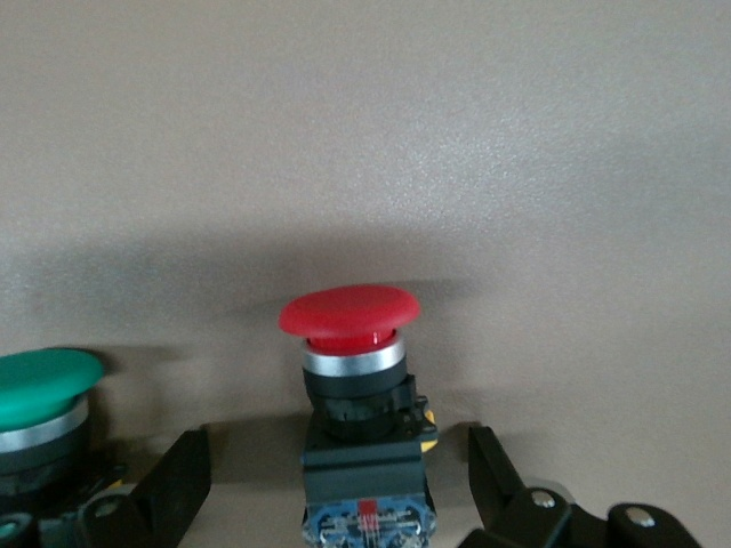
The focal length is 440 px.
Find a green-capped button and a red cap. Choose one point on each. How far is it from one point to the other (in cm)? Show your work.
Green-capped button: at (41, 381), depth ≈ 12.2 cm
Red cap: at (348, 320), depth ≈ 11.7 cm
Difference across the image ≈ 8.8 cm
Depth difference = 12.2 − 11.7 = 0.5 cm
Total distance = √(difference across the image² + depth difference²) = √(8.8² + 0.5²) = 8.8 cm
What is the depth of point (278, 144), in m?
0.137
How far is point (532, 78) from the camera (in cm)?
13.5
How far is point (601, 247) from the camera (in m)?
0.141
